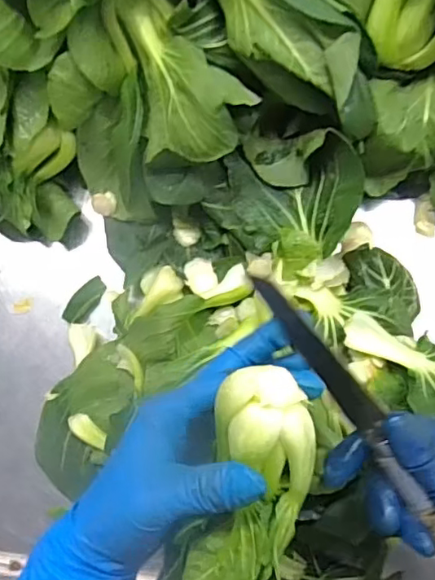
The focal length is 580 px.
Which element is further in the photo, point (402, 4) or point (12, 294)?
point (12, 294)

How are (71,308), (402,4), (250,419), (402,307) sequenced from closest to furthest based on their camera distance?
(250,419) → (402,4) → (402,307) → (71,308)

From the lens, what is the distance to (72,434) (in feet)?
1.52

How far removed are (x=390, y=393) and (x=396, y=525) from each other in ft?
0.42

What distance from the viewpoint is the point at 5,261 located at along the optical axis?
519mm

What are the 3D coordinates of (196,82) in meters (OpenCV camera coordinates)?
(-0.014, -0.142, 0.404)

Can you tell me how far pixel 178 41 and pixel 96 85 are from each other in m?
0.07

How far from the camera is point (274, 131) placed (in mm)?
490

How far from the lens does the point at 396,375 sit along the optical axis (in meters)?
0.41

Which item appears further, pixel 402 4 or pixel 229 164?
pixel 229 164

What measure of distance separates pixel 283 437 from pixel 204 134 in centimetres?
24.7

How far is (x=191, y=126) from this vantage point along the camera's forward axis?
0.41 metres

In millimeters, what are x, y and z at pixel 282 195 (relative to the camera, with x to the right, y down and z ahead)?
(51, -74, 459)

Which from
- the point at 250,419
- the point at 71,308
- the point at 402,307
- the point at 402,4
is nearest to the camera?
the point at 250,419

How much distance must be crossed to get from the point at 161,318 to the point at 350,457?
0.582 feet

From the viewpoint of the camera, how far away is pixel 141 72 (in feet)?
1.46

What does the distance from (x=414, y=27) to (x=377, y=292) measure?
7.08 inches

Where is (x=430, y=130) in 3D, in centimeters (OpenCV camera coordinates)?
(14.8, -11.0, 41.1)

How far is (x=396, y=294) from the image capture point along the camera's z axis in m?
0.44

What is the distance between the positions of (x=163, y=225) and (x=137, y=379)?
13.0cm

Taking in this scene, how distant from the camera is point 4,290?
517 mm

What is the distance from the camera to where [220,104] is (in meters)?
0.39

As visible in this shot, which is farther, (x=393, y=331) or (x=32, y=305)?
(x=32, y=305)
